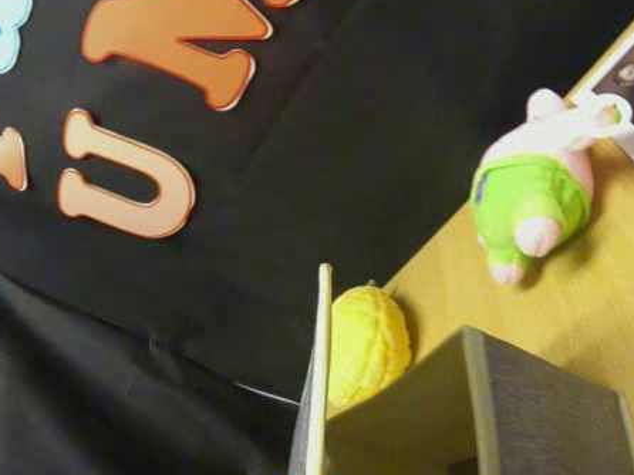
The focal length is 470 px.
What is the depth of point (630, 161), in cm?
36.5
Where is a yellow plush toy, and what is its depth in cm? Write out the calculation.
Location: (368, 360)
Opposite edges: (331, 345), (409, 349)
Apparent size = √((409 - 331)² + (349 - 345)²) = 78 px
Physical size ≈ 10.2 cm
Distance = focal length · physical size / apparent size = 470 · 10.2 / 78 = 61.5 cm
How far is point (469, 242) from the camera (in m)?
0.614
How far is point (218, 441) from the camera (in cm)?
108.9
